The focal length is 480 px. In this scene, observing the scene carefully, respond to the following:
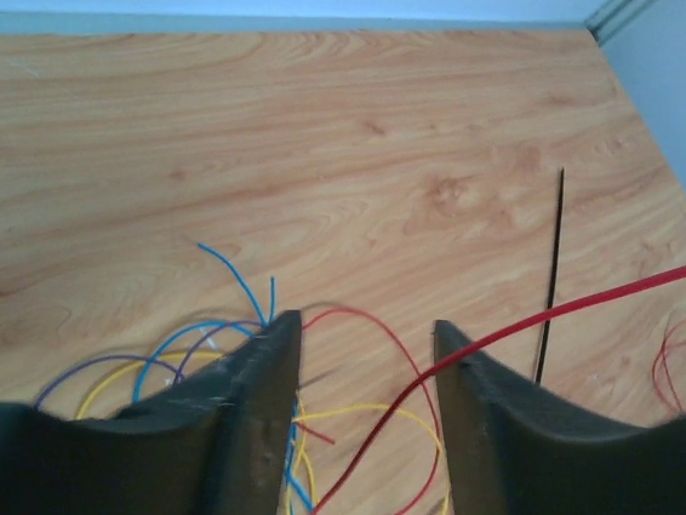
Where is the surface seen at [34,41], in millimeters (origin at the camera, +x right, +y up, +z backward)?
(-166, 116, -263)

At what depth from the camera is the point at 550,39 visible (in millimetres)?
522

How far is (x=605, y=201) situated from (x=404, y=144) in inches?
9.18

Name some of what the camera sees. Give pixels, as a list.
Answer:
- taut red wire (627, 290)

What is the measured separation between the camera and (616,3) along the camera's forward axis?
1.928 ft

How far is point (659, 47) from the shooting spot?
58.5 centimetres

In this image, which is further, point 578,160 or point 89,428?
point 578,160

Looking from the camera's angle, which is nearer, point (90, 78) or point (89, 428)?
point (89, 428)

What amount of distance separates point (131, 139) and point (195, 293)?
94 millimetres

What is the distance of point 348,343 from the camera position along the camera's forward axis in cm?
27.6

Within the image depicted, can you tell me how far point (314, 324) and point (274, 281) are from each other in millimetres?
33

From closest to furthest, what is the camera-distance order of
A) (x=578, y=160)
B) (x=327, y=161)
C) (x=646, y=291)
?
(x=327, y=161)
(x=646, y=291)
(x=578, y=160)

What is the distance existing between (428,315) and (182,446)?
0.258 meters

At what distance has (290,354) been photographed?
142mm

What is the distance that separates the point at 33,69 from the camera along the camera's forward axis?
25.8 centimetres

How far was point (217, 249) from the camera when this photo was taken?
264mm

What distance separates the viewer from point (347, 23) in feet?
1.273

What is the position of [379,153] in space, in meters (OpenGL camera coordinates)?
(0.027, 0.075, -0.343)
